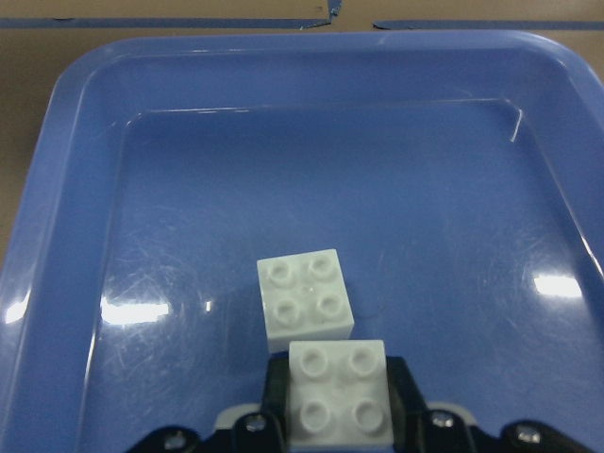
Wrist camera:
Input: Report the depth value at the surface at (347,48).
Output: The camera is 8.8 inches from the surface at (347,48).
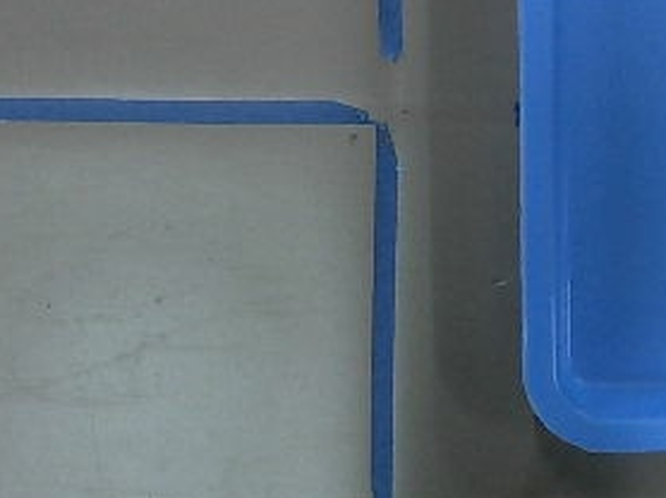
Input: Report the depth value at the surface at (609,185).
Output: The camera is 19.3 inches from the surface at (609,185).
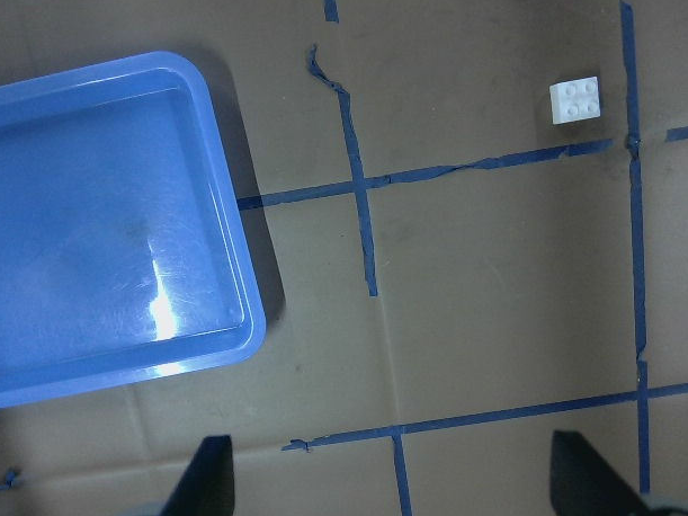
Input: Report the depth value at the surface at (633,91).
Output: The camera is 17.0 inches from the surface at (633,91).
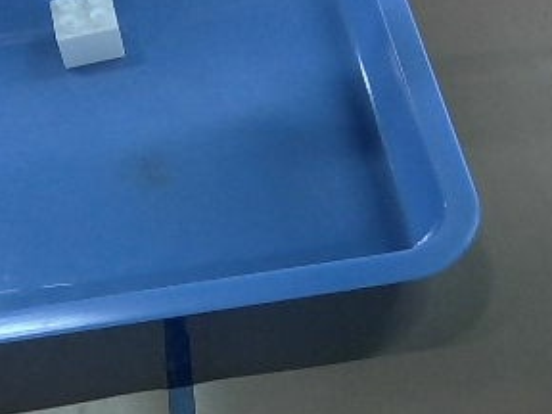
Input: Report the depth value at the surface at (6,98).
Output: The camera is 18.0 inches from the surface at (6,98).
